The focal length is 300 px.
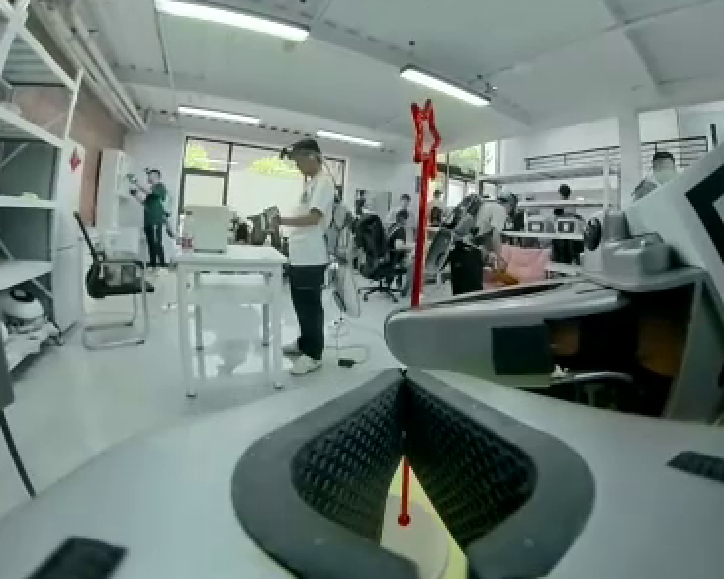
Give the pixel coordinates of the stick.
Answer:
(422, 204)

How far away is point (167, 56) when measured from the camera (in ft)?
8.977

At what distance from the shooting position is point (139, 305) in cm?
316.6

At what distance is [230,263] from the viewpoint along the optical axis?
168.0 centimetres

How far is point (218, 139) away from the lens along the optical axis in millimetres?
5210

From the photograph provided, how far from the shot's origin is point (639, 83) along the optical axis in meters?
2.183

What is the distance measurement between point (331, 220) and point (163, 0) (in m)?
2.180

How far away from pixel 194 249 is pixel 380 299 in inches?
120.06

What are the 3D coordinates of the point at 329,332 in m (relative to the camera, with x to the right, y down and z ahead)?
(-0.327, 0.439, 3.052)

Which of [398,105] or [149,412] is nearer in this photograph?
[149,412]

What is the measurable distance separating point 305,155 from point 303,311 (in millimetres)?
1113

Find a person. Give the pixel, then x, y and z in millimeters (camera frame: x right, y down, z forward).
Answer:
(305, 259), at (-396, -200, 2088)

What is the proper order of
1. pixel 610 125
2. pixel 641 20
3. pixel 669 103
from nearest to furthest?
pixel 641 20 → pixel 669 103 → pixel 610 125

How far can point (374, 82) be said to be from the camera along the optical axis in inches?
137.31

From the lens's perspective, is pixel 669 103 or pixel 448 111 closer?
pixel 669 103

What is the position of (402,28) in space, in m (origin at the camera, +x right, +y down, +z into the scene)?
(0.347, -2.623, 2.279)

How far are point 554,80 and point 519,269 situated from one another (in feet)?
8.395

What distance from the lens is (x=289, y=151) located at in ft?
6.299

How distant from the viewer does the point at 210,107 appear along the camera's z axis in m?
4.229
